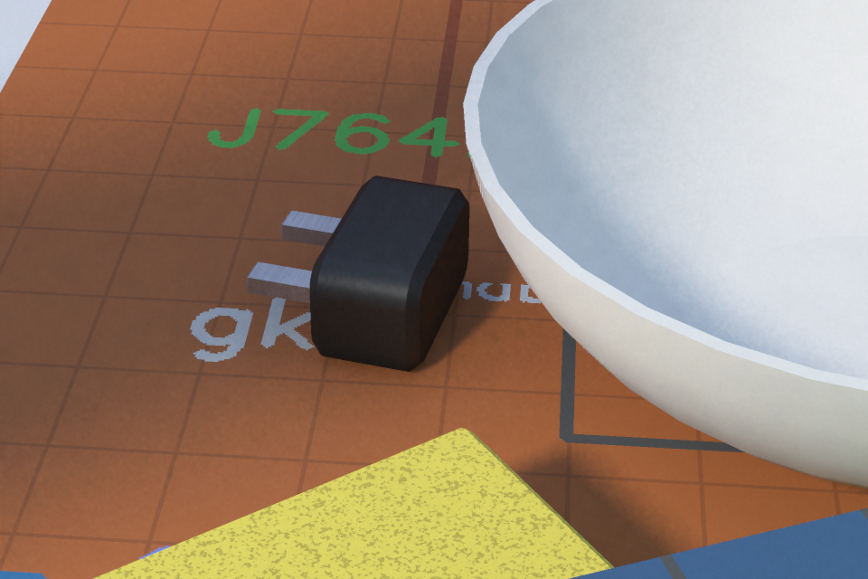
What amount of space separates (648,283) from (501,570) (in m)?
0.125

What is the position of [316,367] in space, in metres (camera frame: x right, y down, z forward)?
(-0.026, 0.017, 0.402)

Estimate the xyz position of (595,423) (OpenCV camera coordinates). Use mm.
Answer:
(34, 28, 387)

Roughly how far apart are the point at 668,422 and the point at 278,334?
0.291ft

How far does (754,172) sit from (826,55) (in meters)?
0.036

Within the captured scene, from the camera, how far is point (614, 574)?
0.241 m

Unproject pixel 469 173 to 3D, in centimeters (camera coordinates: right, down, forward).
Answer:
(0.9, -2.9, 46.9)

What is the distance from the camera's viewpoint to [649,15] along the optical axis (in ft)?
1.459

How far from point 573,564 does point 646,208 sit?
0.464 ft

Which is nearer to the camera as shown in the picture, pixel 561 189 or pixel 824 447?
pixel 824 447

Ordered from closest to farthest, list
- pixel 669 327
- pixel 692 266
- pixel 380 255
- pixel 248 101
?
1. pixel 669 327
2. pixel 380 255
3. pixel 692 266
4. pixel 248 101

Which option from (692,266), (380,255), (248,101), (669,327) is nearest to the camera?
(669,327)

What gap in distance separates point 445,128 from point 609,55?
0.064m

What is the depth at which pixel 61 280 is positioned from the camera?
0.429 meters

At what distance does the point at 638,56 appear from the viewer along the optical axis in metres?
0.444

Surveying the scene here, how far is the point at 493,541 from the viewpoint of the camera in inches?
12.35

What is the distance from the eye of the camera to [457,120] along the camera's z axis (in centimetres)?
49.1

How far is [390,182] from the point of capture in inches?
16.41

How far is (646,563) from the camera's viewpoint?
0.243 meters

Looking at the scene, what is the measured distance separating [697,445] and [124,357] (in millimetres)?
125

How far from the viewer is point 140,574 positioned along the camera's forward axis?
306 mm

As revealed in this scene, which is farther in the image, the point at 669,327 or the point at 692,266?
the point at 692,266
